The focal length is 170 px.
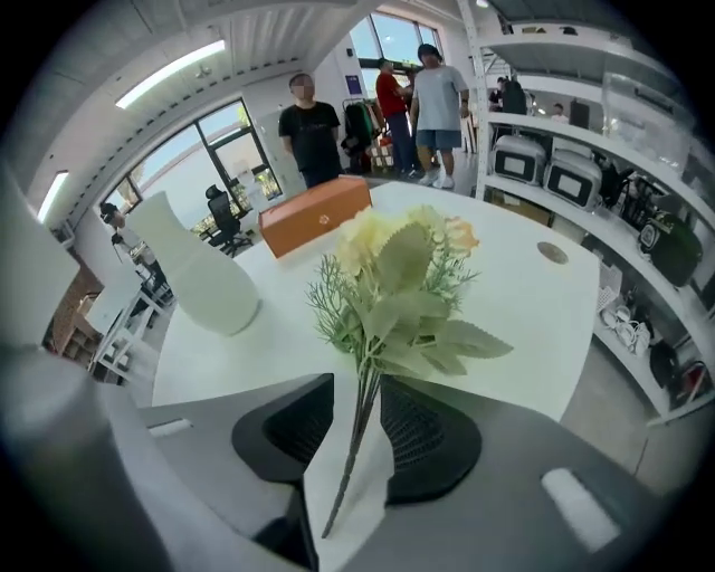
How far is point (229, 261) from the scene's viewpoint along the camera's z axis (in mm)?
195

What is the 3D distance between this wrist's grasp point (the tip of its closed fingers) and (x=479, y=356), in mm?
112

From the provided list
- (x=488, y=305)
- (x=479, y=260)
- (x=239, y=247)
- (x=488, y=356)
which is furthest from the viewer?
(x=239, y=247)

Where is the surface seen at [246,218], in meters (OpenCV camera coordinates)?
(-2.136, -1.413, 2.789)

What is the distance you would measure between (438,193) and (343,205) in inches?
10.17

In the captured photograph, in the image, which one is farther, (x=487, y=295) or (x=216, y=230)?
(x=216, y=230)

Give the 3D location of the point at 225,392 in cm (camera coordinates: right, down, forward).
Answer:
(-15.8, 12.3, 15.4)

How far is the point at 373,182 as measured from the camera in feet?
8.214

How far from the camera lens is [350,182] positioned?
0.348 meters

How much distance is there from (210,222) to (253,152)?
5.380ft

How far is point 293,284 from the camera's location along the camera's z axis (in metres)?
0.253

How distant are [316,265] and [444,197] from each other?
1.152 feet

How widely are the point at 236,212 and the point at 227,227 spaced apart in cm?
90.5

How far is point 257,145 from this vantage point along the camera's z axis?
2378 millimetres

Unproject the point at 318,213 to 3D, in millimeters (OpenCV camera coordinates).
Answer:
(-73, -152, 310)

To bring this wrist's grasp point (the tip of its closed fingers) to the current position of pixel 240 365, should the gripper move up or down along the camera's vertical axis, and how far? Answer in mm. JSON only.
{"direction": "down", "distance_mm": 40}

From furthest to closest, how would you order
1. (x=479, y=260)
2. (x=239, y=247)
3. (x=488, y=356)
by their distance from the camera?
(x=239, y=247) → (x=479, y=260) → (x=488, y=356)

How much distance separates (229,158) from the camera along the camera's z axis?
7.376 feet

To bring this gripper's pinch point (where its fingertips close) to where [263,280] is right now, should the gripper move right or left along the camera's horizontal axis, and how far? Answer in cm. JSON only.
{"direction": "left", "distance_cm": 16.4}

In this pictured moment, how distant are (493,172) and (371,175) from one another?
7.733 feet

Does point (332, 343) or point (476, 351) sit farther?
point (332, 343)

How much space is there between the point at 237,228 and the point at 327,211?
2843 millimetres

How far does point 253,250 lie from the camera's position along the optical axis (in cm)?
39.6

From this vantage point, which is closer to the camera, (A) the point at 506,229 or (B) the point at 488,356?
(B) the point at 488,356

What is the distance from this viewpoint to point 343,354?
15.8cm

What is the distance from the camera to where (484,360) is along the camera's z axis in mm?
119

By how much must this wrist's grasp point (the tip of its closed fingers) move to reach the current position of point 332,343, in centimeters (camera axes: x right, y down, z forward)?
(-1.8, 0.1, 6.2)
